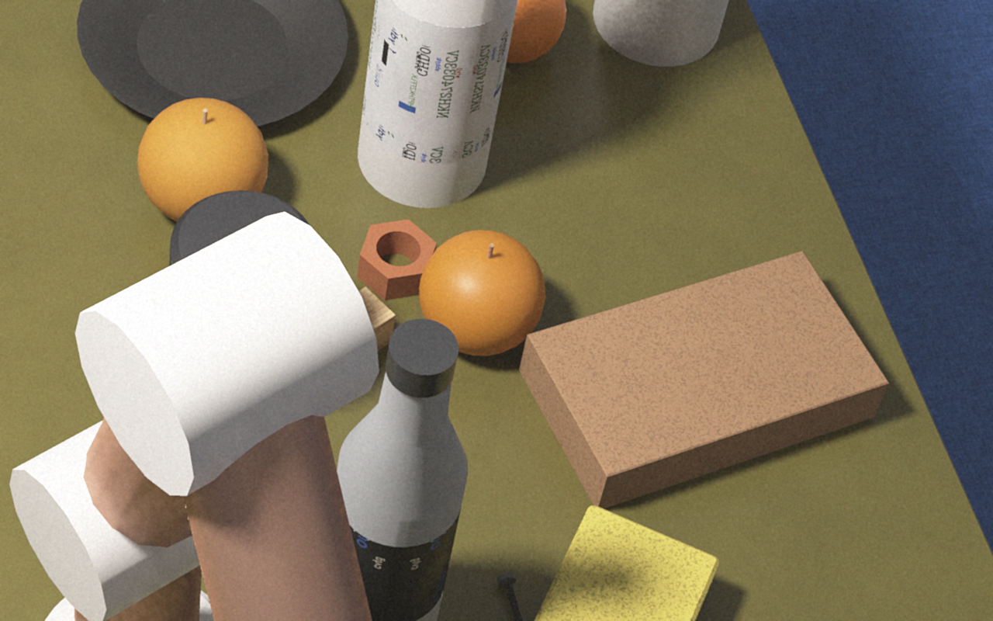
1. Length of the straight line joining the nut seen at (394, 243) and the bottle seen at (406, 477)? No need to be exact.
0.3 metres.
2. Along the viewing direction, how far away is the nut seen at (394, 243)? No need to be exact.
1.3 metres.
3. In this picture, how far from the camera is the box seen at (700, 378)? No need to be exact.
1.3 metres.
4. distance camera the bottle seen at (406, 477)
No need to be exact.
1.0 metres.
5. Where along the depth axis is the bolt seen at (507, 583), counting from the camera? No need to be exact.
1.2 metres.
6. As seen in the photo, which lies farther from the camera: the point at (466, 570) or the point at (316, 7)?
The point at (316, 7).
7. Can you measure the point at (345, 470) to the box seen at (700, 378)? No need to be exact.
0.3 metres.
